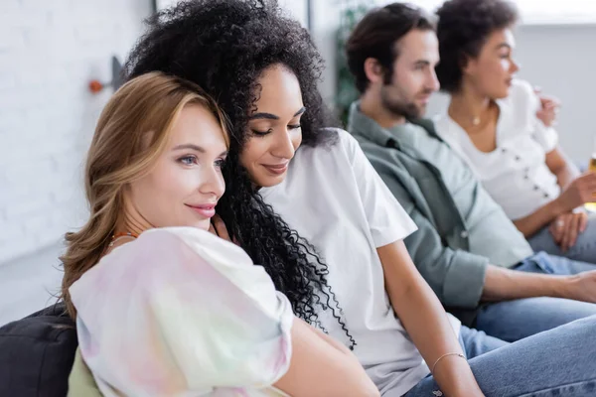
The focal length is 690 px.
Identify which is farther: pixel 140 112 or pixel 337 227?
pixel 337 227

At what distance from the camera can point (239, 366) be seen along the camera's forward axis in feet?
2.60

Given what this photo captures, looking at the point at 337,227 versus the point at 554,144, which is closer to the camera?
the point at 337,227

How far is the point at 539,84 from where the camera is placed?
378cm

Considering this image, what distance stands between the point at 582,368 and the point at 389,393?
1.08 feet

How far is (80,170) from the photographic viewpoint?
110 centimetres

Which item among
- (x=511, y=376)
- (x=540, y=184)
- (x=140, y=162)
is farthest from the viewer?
(x=540, y=184)

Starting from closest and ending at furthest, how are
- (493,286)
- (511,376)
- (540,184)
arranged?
(511,376)
(493,286)
(540,184)

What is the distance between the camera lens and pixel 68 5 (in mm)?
2436

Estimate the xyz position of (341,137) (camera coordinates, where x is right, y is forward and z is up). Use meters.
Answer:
(0.08, 1.35, 0.12)

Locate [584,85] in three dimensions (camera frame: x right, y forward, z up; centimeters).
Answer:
(153, 368, 60)

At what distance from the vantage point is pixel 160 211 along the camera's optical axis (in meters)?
0.98

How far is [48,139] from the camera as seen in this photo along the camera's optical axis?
2434mm

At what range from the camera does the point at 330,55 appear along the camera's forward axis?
4.04 m

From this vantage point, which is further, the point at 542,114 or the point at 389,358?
the point at 542,114

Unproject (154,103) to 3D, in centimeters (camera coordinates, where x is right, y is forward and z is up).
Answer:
(-20, 97, 13)

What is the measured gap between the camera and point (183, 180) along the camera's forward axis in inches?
38.3

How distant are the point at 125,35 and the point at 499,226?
1.66 m

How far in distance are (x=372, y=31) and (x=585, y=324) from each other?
41.0 inches

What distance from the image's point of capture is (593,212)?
2115mm

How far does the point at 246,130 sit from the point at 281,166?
0.10 metres

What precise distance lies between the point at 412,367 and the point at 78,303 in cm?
70

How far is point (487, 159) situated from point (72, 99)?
148 cm
